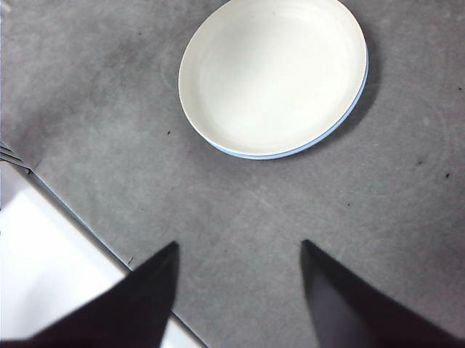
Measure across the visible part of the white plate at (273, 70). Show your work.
Actual size ≈ 20.3 cm
Opposite edges: (179, 79), (365, 79)
Apparent size = 365 - 179 = 186 px
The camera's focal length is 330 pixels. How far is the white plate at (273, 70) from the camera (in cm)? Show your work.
Distance = focal length × actual size / apparent size = 330 × 20.3 / 186 = 36.0 cm
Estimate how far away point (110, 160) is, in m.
0.425
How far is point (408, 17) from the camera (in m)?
0.348
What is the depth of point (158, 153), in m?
0.404
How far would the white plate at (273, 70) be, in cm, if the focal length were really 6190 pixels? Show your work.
Distance = focal length × actual size / apparent size = 6190 × 20.3 / 186 = 675.6 cm
